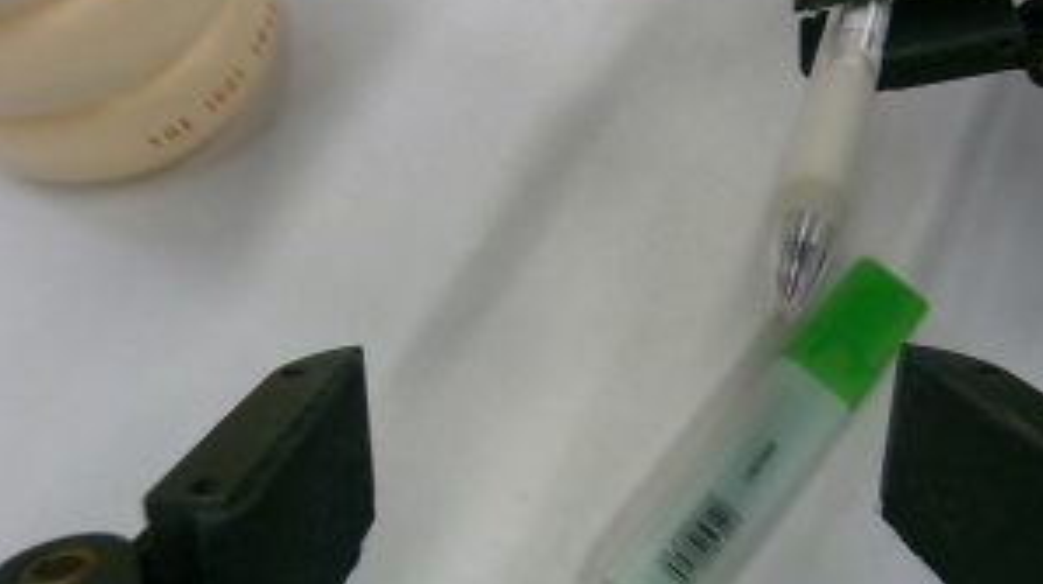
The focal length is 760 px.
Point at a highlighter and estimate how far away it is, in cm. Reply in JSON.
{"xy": [680, 561], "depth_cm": 18.5}
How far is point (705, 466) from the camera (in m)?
0.194
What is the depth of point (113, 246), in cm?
21.1
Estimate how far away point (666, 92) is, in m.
0.238
